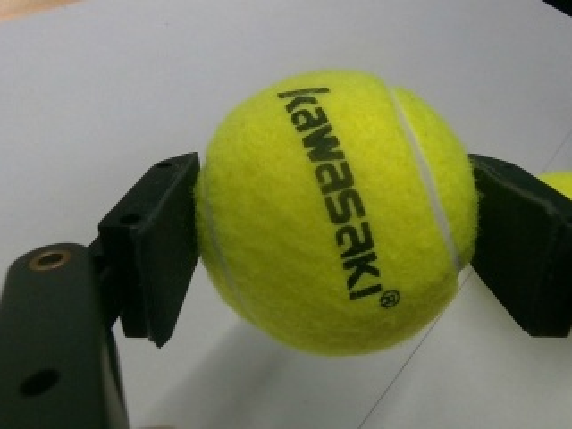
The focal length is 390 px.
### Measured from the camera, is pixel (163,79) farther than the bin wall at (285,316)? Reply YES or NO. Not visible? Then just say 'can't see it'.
can't see it

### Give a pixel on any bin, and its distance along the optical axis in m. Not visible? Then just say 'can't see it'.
can't see it

